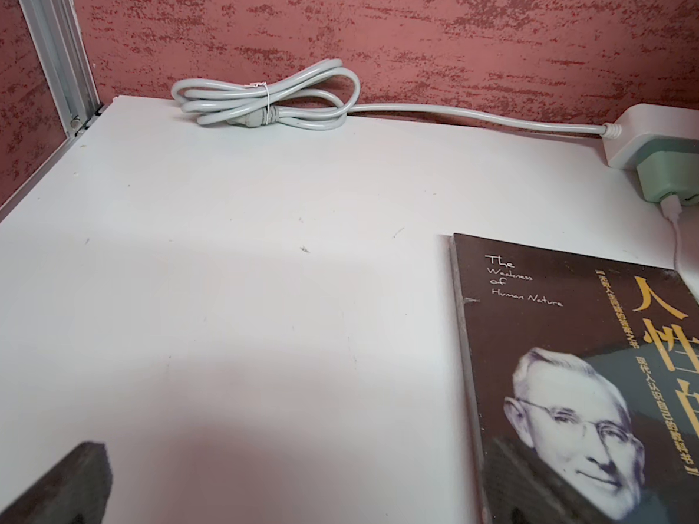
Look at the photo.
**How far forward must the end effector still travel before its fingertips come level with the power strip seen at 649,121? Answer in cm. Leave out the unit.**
28.1

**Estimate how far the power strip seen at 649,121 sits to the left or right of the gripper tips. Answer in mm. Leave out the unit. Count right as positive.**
302

